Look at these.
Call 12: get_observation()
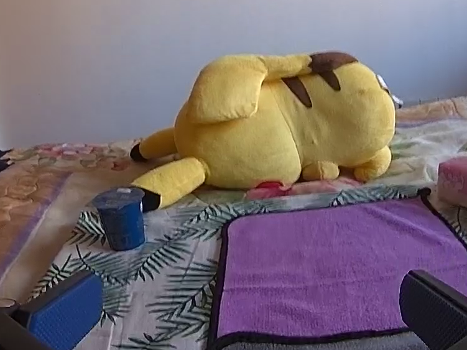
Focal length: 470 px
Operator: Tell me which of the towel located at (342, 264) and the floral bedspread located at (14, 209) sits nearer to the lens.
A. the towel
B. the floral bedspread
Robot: A
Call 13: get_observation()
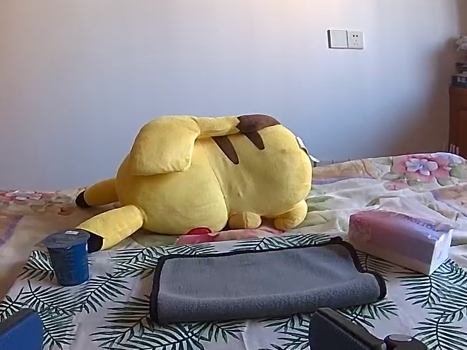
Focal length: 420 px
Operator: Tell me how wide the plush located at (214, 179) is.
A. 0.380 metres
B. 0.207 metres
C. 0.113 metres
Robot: B
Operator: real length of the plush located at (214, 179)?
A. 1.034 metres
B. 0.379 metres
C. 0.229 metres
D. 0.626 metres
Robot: B
